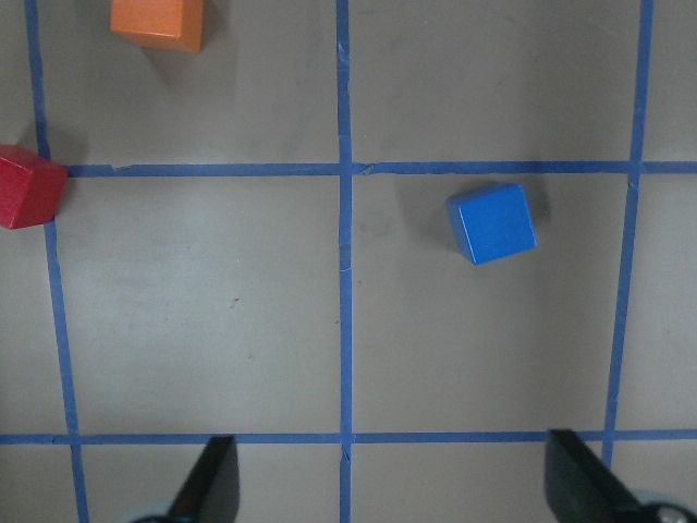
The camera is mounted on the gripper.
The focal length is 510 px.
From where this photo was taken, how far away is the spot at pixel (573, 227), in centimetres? 42.5 cm
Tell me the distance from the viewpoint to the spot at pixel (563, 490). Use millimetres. 133 mm
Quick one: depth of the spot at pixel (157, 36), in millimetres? 352 mm
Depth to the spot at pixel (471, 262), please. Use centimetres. 39.1 cm
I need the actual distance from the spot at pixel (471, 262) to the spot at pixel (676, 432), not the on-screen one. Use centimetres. 26.7 cm
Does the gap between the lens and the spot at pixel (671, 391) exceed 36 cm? yes
